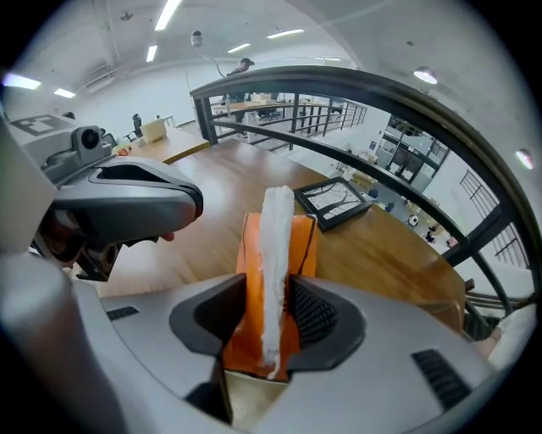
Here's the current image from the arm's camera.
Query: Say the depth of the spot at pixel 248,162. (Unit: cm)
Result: ~40.0 centimetres
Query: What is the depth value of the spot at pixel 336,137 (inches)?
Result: ~110.1 inches
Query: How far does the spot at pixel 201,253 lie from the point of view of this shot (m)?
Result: ~0.206 metres
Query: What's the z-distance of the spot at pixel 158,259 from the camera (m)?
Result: ~0.193 metres
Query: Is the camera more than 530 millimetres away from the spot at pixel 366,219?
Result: No
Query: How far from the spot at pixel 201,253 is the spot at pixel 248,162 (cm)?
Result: ~31.4 centimetres
